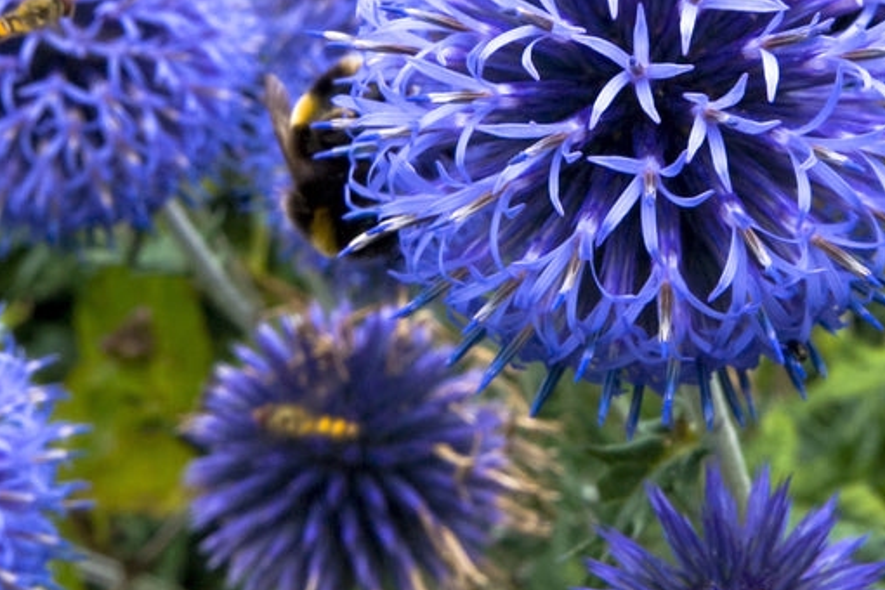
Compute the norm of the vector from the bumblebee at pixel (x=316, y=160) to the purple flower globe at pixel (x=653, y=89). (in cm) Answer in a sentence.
The distance from the bumblebee at pixel (x=316, y=160) to the purple flower globe at pixel (x=653, y=89) is 4.9 centimeters.
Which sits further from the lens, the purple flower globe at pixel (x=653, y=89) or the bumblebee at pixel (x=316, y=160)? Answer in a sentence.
Of the bumblebee at pixel (x=316, y=160) and the purple flower globe at pixel (x=653, y=89), the more distant from the viewpoint is the bumblebee.
